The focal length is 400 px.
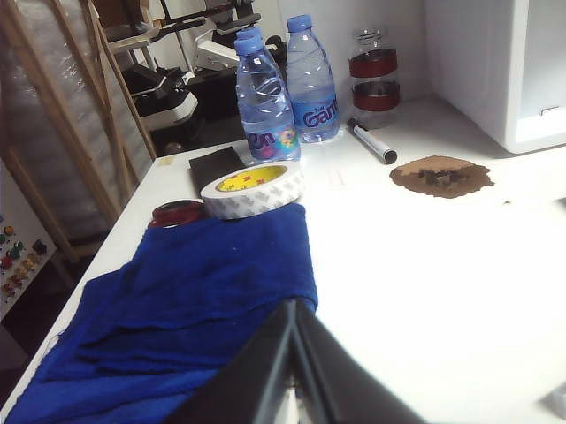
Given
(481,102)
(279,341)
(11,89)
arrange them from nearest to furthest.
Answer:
(279,341), (481,102), (11,89)

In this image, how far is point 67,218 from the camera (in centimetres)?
190.7

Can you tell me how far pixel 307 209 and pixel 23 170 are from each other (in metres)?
1.74

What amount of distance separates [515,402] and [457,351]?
0.04 metres

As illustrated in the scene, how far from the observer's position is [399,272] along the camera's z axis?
0.32m

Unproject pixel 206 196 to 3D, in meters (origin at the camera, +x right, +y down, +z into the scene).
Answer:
(-0.091, -0.019, 0.435)

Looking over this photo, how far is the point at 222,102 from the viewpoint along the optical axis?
11.140 ft

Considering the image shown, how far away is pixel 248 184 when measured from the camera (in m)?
0.46

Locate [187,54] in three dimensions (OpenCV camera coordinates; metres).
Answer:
(-0.991, -1.525, 3.849)

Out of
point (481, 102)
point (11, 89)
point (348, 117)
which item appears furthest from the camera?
point (11, 89)

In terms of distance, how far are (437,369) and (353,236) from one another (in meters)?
0.15

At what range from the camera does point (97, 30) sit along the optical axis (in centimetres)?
190.3

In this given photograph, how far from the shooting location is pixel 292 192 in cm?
43.2

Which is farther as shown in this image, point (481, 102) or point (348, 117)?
point (348, 117)

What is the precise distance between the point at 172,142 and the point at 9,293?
154.4 centimetres

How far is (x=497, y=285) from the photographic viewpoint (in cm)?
29.2

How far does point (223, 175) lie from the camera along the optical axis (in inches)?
20.98

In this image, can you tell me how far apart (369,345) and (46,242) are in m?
1.91

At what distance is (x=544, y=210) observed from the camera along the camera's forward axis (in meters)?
0.35

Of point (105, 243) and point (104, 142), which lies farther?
point (104, 142)

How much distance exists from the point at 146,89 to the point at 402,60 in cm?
257.3

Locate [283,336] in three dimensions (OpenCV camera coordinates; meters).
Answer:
(-0.001, 0.024, 0.077)
